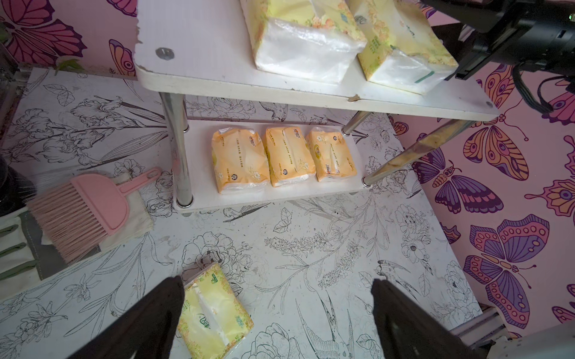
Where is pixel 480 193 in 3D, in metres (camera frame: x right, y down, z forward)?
(0.616, 0.050, 0.612)

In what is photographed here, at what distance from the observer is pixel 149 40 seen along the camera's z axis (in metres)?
0.145

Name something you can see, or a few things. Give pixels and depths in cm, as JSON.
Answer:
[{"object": "pink plastic hand brush", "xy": [90, 204], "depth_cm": 36.4}, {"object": "cream cloth", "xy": [137, 217], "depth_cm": 39.3}]

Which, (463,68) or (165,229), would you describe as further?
(165,229)

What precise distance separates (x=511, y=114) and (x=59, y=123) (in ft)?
3.603

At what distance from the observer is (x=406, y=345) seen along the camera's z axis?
8.0 centimetres

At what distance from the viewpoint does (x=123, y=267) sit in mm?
356

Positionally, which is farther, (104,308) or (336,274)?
(336,274)

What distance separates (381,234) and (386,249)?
3.8 cm

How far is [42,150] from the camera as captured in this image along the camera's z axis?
15.38 inches

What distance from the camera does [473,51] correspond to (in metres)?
0.214

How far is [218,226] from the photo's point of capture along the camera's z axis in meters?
0.438

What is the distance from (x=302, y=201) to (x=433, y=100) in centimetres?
34.4

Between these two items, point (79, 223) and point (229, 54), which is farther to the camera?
point (79, 223)

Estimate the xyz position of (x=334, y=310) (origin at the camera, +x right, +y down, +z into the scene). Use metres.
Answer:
(0.125, 0.278, 0.444)

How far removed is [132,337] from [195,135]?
1.389 feet

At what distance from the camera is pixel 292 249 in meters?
0.470

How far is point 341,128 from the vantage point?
619 mm
